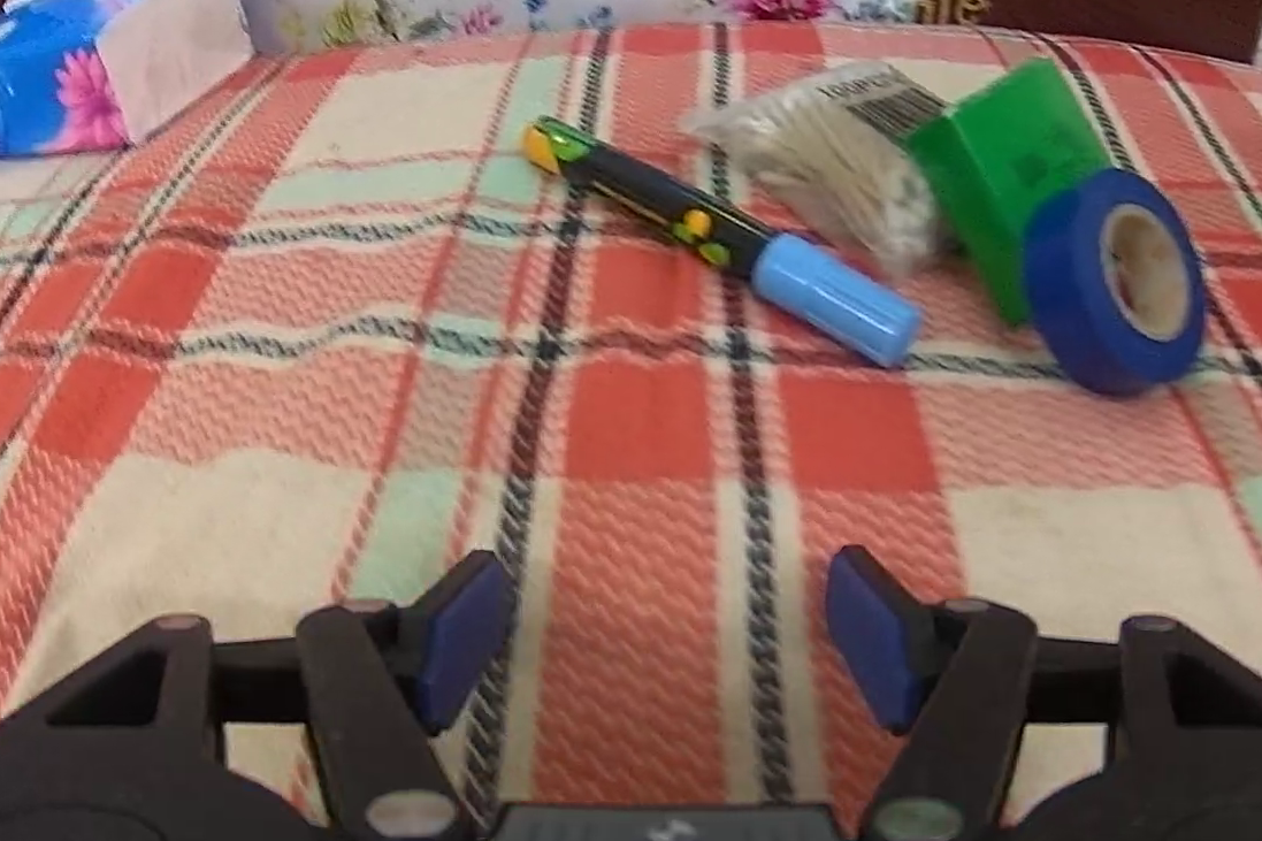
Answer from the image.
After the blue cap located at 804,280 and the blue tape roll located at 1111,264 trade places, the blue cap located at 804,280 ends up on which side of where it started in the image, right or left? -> right
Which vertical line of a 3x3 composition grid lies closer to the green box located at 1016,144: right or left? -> right
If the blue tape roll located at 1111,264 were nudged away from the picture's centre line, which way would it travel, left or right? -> right
